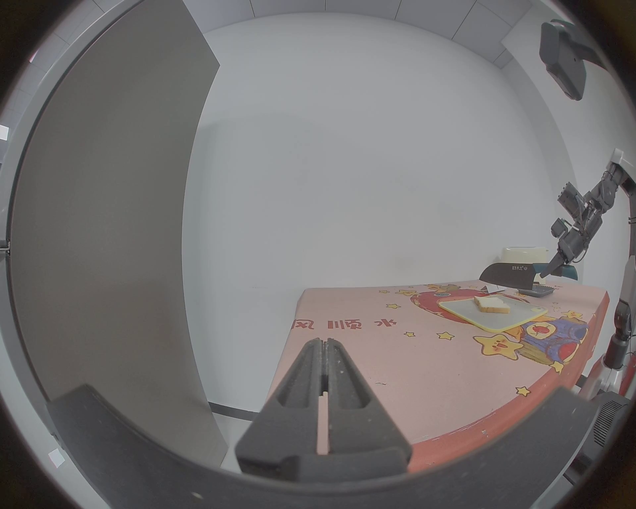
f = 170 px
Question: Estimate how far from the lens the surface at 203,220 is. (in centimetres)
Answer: Estimated at 64 centimetres.

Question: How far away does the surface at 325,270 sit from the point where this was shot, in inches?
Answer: Its depth is about 25 inches.

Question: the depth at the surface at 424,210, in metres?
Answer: 0.64 metres from the camera.

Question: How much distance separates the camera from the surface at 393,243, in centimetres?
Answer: Close to 65 centimetres.

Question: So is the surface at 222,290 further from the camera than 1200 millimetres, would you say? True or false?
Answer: false

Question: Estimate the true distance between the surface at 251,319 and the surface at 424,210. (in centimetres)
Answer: approx 85 centimetres

